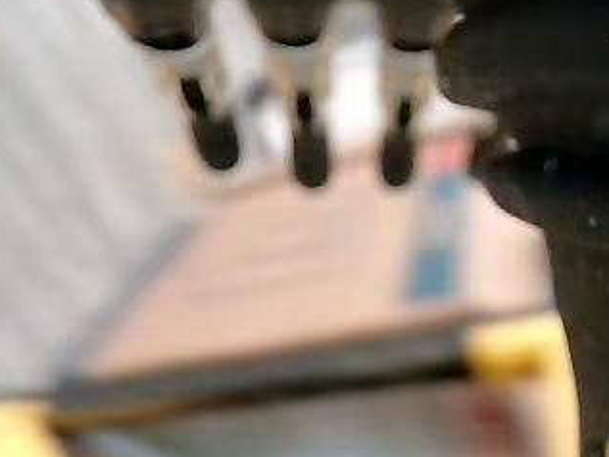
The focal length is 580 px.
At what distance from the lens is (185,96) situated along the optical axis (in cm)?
14.7

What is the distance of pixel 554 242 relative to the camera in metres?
0.06

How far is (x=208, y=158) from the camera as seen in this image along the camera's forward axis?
6.89 inches

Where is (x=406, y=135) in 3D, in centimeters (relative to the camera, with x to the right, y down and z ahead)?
(2.9, -2.6, 16.8)

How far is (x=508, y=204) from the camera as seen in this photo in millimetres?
71

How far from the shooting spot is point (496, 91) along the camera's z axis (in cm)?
6.4

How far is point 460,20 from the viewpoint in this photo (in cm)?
6.8

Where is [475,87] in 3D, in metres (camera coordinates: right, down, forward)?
(0.019, -0.016, 0.068)

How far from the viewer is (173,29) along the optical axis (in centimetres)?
11.0

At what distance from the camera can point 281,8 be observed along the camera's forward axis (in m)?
0.10

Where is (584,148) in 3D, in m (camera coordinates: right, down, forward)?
(0.027, -0.008, 0.057)

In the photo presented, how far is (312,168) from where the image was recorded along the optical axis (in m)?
0.19
